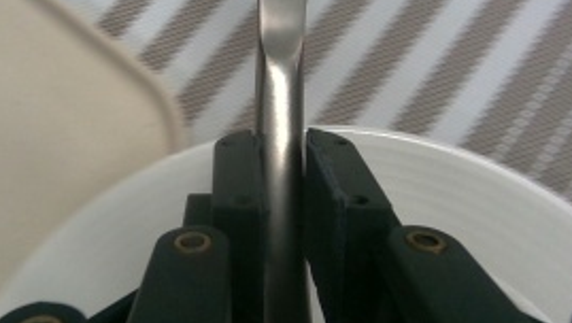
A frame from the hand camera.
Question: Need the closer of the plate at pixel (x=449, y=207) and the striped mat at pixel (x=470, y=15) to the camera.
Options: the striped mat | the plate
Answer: the plate

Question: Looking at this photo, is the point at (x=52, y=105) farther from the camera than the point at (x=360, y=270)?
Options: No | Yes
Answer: Yes

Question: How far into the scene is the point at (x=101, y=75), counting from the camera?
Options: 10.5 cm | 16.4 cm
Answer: 16.4 cm

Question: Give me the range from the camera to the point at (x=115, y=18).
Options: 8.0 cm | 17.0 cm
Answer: 17.0 cm

